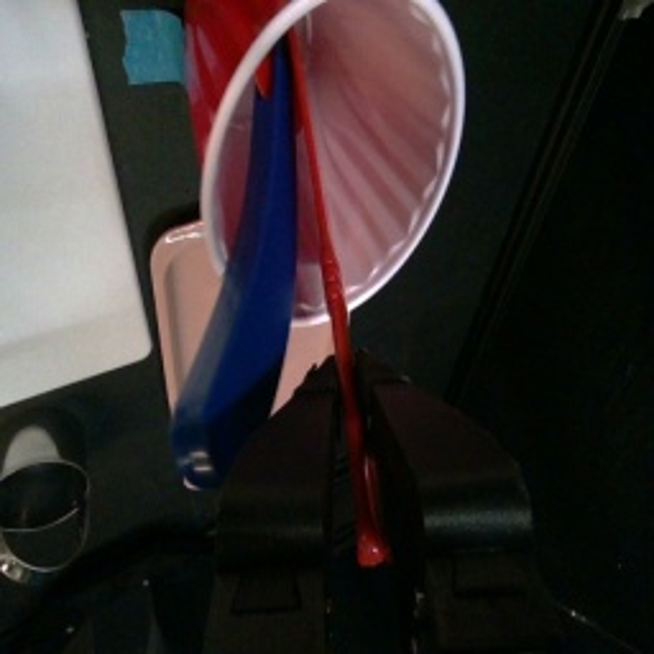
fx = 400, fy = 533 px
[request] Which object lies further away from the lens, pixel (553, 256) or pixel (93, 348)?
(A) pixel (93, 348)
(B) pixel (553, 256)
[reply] B
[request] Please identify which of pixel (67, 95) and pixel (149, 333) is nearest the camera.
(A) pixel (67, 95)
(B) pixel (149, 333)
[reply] A
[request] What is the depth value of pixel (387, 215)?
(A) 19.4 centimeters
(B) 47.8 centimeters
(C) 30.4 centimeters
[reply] A
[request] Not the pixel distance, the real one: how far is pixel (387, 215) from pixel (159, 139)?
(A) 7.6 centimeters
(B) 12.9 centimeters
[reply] B
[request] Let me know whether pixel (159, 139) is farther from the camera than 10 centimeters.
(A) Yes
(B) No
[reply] A
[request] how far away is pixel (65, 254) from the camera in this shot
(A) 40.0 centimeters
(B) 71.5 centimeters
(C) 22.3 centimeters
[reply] C
